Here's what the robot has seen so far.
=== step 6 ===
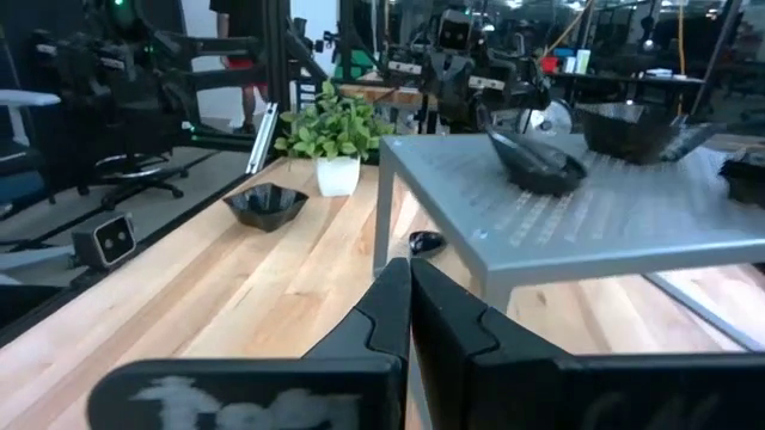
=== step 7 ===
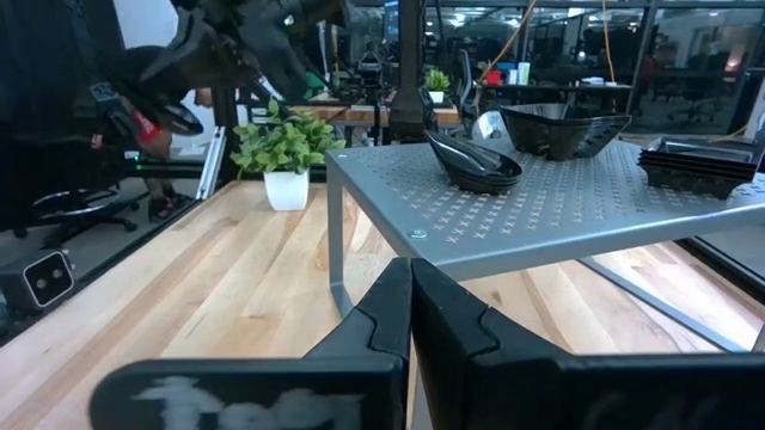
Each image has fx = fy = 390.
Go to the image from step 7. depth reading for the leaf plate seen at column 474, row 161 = 26.3 centimetres
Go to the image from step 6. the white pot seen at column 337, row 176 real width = 6.4 centimetres
